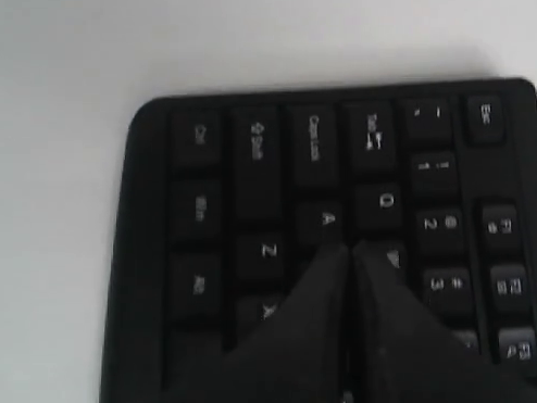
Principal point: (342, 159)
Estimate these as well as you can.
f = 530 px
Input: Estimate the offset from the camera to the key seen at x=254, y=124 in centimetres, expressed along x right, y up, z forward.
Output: -2.9, 1.1, 17.5
